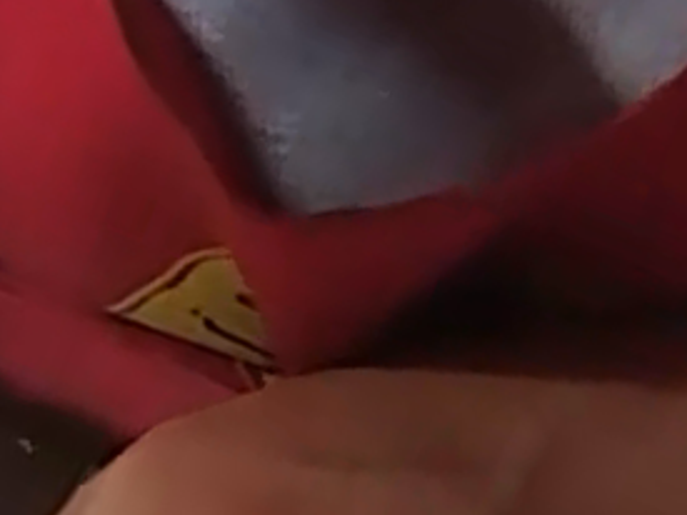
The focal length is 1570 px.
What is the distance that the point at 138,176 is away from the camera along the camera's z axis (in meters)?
0.214

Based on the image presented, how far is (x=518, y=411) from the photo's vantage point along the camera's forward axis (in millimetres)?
196

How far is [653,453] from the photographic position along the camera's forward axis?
19.1 cm

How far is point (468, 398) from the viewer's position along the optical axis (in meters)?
0.200

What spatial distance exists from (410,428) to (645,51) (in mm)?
55

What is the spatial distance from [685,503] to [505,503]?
0.072 ft

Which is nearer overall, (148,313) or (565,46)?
(565,46)

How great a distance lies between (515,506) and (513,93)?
0.164 ft

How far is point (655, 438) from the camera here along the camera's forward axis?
19.2 cm

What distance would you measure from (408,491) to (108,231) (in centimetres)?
6.5

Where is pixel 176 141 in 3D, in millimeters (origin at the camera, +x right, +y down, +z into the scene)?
(-22, -15, 207)

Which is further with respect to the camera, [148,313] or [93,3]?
[148,313]

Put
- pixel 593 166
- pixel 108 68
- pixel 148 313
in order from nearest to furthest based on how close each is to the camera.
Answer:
pixel 593 166 < pixel 108 68 < pixel 148 313

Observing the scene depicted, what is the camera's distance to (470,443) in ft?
0.636

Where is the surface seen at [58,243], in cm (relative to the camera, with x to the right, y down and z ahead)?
(-4.2, -0.2, 23.3)

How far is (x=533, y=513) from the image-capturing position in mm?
186

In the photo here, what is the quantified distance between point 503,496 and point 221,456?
36 mm

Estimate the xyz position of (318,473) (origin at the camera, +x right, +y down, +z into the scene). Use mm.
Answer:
(-3, 26, 192)

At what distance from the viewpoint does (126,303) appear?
0.240 meters

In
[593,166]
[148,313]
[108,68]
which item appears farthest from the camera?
[148,313]

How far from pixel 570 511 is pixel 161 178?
7.1 centimetres

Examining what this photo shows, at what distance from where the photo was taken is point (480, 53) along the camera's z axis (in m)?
0.192
